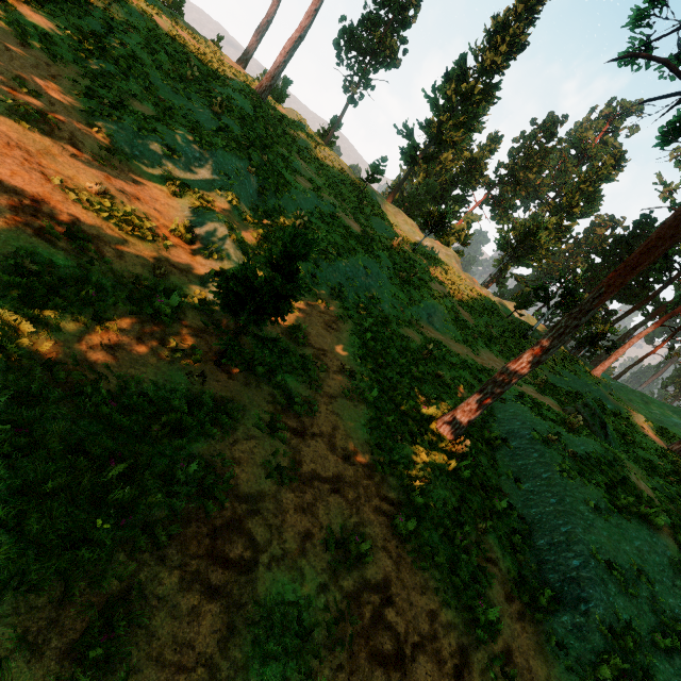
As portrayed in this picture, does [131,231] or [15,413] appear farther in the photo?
[131,231]

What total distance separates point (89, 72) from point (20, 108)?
677 centimetres

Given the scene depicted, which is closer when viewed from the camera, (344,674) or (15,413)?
(15,413)

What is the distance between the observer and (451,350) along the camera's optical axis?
59.3 feet

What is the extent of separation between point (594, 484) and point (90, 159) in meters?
18.2

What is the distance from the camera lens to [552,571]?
895cm

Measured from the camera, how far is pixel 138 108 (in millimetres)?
13555

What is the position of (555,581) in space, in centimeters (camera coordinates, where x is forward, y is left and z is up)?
(874, -553, -619)

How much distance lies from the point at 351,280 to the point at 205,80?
48.4 feet

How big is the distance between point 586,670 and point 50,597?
9959mm

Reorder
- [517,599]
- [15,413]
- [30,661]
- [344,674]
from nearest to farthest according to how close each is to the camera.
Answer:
[30,661], [15,413], [344,674], [517,599]

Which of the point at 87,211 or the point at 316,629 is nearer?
the point at 316,629

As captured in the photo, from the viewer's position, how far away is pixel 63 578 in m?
3.69

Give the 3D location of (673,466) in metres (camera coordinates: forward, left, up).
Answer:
(19.27, -18.81, -7.13)

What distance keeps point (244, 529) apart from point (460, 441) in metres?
8.40

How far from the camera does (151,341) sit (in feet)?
23.0

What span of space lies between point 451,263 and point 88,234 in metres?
35.9

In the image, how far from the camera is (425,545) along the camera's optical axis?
25.0 ft

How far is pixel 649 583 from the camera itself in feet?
29.5

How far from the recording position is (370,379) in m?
11.6

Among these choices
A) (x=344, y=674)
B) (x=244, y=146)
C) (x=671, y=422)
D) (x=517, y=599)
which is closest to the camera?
(x=344, y=674)

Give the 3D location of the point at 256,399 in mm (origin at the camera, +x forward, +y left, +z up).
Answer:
(7707, 1891, -1337)

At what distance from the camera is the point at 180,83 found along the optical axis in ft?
56.2
